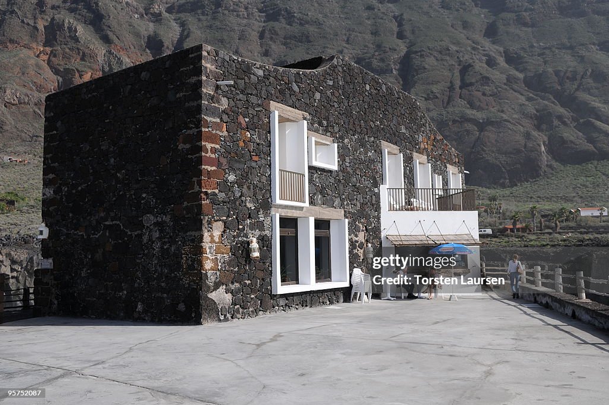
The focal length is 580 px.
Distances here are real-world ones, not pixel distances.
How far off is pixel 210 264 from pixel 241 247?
980 mm

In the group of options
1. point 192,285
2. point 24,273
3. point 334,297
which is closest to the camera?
point 192,285

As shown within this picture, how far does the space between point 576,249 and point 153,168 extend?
54129 millimetres

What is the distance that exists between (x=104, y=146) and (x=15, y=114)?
68723mm

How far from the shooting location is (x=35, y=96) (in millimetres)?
78356

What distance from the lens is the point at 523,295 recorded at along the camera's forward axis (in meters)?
17.8

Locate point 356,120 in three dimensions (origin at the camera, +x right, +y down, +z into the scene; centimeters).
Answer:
(155, -245, 1731)

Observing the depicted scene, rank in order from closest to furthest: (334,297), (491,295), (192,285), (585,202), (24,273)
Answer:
(192,285)
(334,297)
(491,295)
(24,273)
(585,202)

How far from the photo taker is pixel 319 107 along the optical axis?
1547 centimetres

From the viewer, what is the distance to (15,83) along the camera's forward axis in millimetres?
78667

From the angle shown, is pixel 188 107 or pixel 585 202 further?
pixel 585 202

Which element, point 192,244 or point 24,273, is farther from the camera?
point 24,273

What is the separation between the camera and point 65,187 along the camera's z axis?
1412cm

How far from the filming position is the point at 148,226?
12.2 meters

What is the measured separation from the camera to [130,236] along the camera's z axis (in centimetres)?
1248

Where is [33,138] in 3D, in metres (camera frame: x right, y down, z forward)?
(-31.75, -7.50, 67.86)

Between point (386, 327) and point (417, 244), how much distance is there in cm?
779

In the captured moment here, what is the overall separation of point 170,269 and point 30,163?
4974cm

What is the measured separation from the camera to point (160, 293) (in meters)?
11.8

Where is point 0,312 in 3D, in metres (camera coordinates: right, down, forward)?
(-6.63, 2.39, 12.64)

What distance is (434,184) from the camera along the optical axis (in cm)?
2286

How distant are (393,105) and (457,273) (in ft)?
20.3

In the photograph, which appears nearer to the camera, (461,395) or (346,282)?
(461,395)
